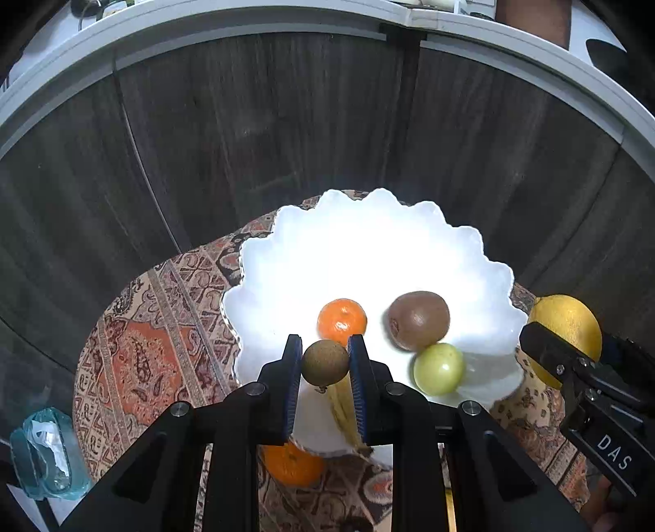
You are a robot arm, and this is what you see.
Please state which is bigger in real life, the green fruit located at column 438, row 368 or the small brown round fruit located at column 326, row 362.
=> The green fruit.
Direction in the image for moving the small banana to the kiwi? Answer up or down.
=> Up.
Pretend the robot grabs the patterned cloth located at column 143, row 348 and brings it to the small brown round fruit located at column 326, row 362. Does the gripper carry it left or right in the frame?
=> Right.
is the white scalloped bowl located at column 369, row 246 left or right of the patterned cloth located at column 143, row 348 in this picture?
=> Right.
